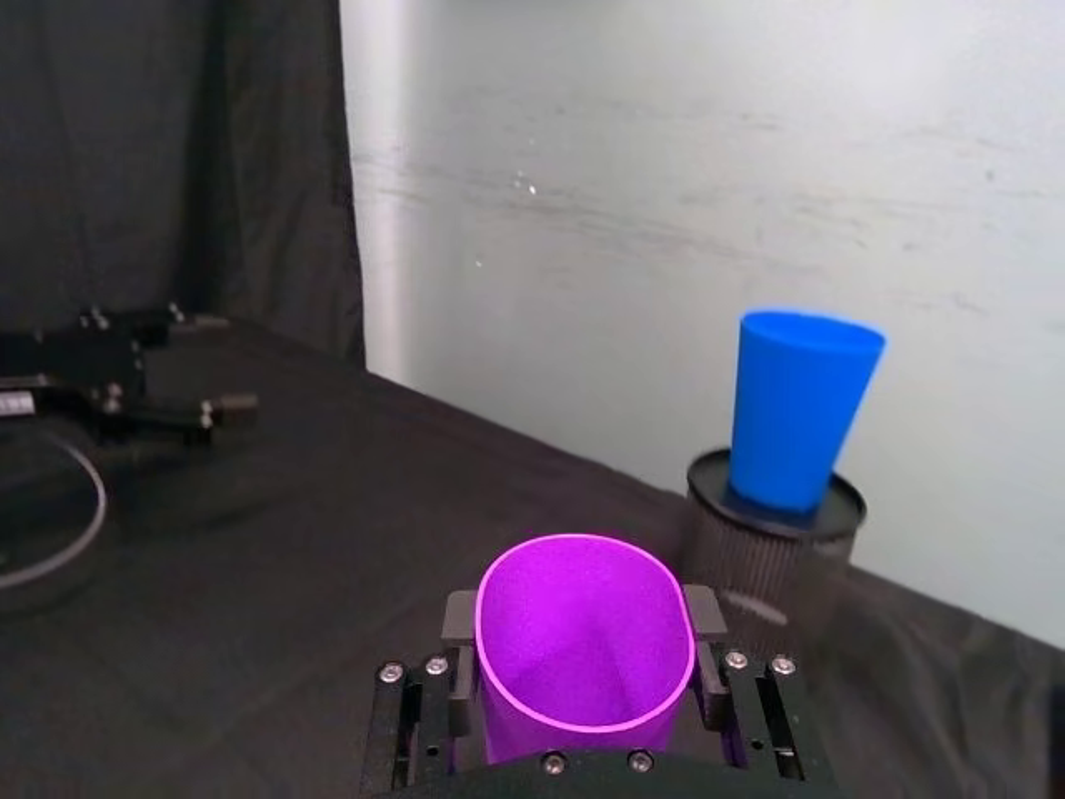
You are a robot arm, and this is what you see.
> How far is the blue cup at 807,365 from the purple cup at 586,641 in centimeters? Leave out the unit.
15.9
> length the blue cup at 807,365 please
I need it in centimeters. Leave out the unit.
9.7
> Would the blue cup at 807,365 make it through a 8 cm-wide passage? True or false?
true
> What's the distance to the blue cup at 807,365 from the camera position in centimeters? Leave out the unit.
26.9
